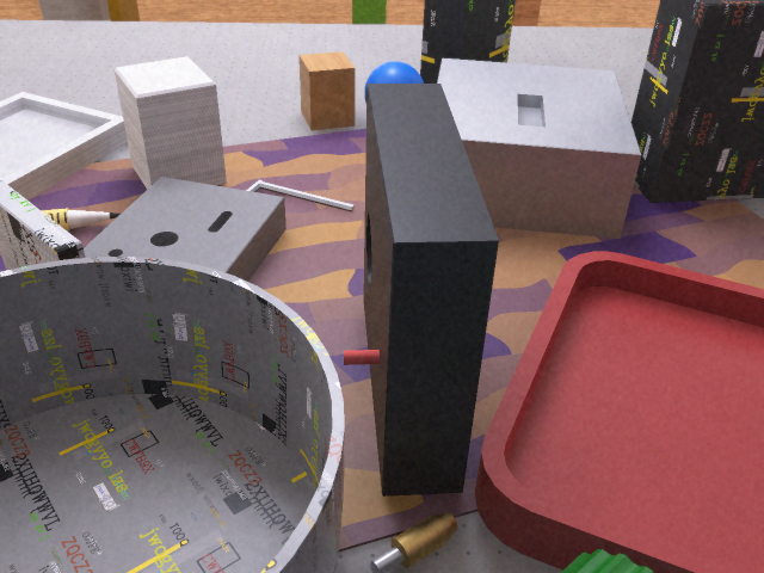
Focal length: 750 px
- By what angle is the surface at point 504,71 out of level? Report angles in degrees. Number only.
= 0
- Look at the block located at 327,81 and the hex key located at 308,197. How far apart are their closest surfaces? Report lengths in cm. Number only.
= 8.6
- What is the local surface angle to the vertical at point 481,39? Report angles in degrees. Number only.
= 0
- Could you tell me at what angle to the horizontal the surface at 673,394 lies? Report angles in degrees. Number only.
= 0
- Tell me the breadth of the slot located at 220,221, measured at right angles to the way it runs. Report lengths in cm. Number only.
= 0.6
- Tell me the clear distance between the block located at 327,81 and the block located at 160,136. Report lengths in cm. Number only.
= 8.1
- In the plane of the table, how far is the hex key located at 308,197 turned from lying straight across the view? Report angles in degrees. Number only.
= 24
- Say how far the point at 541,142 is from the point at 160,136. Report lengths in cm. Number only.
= 21.0
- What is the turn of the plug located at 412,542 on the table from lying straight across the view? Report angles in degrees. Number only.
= 36
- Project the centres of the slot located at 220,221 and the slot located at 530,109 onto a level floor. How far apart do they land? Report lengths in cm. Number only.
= 18.6
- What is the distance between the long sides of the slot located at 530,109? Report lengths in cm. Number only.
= 1.5
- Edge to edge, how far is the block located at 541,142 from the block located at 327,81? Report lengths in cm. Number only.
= 5.8
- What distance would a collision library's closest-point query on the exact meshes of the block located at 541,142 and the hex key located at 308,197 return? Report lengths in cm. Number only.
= 3.9
